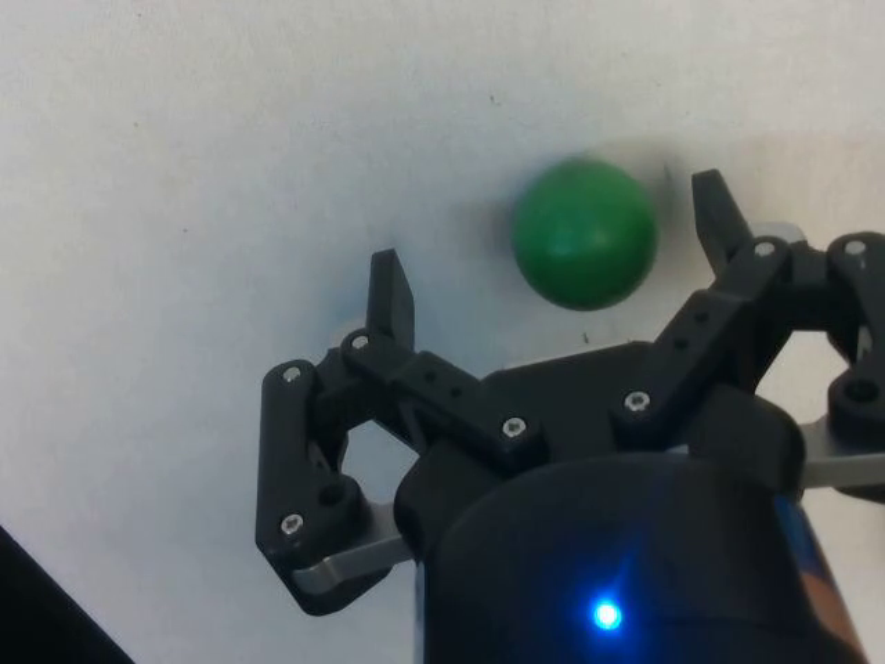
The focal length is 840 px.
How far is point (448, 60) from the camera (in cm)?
24.0
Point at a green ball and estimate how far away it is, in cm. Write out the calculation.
Position in the image: (585, 231)
Edge pixels: (584, 159), (584, 309)
Size in the image = 309 - 159 = 150 px
Real size ~ 4.3 cm
Distance = focal length * real size / size in the image = 840 * 4.3 / 150 = 24.1 cm
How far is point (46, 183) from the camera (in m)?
0.278
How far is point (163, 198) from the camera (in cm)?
27.8
